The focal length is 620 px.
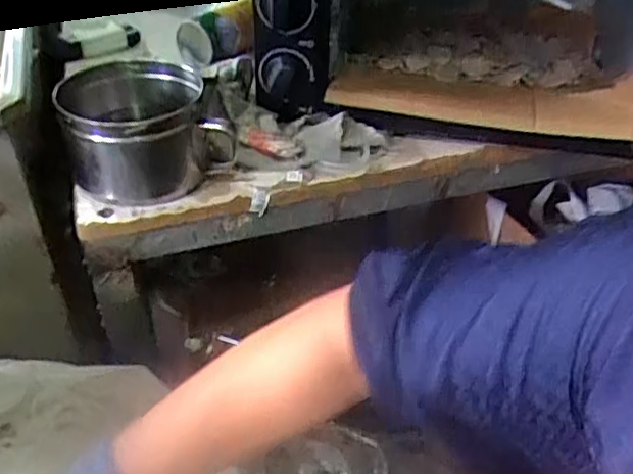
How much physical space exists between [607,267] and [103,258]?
0.47 meters

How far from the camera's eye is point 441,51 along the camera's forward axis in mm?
725

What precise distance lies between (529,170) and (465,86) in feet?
0.41

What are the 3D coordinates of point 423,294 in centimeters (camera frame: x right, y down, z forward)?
(5.9, 3.2, 34.3)

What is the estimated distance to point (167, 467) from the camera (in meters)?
0.41

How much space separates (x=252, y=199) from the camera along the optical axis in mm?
614

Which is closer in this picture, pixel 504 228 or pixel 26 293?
pixel 26 293

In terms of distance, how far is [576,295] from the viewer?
0.25m

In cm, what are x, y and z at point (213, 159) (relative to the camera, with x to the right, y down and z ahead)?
(-10.7, -8.0, 64.0)

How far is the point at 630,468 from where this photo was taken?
0.721ft

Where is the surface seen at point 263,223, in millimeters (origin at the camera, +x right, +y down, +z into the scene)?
(-54, -14, 631)

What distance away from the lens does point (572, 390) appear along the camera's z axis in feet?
0.83

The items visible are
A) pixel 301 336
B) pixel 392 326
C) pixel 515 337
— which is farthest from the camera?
pixel 301 336

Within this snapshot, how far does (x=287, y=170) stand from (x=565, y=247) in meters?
0.40

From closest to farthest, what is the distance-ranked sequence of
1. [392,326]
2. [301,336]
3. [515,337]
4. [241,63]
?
[515,337]
[392,326]
[301,336]
[241,63]

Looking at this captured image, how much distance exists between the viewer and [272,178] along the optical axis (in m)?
0.63

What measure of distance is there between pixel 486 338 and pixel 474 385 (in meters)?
0.02

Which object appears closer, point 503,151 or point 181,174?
point 181,174

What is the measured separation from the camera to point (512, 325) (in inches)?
11.31

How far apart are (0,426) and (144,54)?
50.2 cm

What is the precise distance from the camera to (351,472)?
0.71m

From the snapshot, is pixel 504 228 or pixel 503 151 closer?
pixel 503 151

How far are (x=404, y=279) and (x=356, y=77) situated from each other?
0.45 metres
